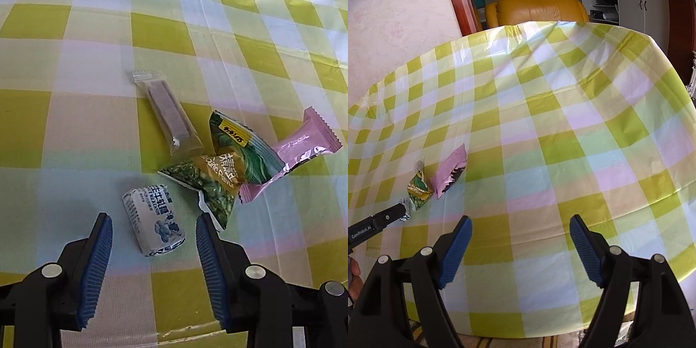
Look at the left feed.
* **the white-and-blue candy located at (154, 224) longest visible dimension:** 1.3 inches
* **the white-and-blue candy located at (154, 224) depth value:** 4.9 inches
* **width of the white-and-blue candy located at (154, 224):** 0.8 inches
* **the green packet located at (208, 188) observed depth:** 5.4 inches
